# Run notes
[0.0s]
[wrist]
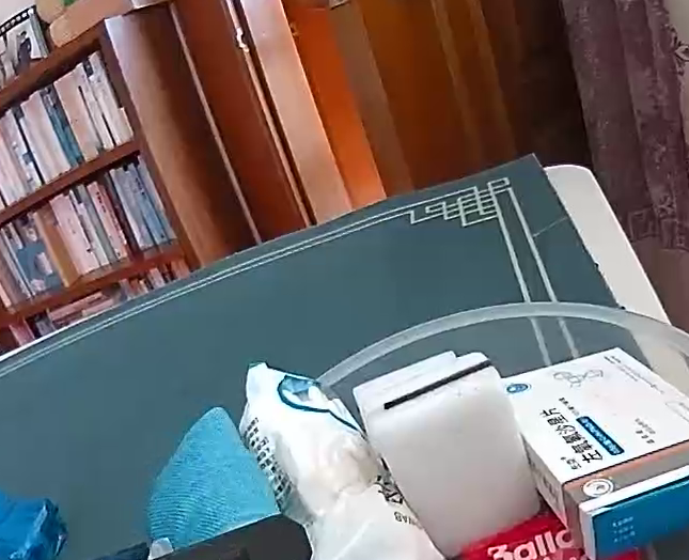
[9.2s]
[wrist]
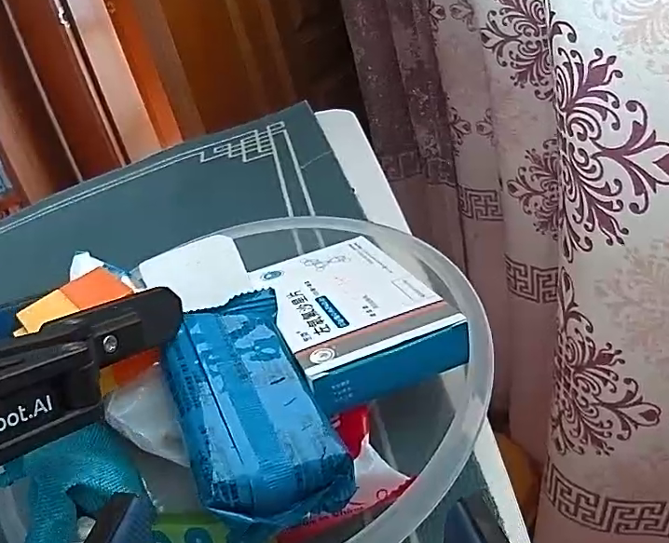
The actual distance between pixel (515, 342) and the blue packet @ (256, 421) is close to 564 mm.
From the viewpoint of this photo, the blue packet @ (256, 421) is 176 mm away.
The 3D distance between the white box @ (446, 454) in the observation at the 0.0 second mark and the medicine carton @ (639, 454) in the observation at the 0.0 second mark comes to 61 mm.
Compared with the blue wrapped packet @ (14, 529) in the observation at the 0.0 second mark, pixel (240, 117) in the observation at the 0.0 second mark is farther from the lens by 1122 mm.
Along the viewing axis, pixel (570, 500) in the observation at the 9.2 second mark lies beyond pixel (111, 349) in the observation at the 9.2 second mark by 229 mm.
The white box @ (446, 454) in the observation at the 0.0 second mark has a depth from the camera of 203 mm.
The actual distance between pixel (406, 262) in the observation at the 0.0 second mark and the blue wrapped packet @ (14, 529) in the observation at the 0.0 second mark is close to 321 mm.
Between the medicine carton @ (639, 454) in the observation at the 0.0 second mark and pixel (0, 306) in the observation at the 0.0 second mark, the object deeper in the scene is pixel (0, 306) in the observation at the 0.0 second mark.
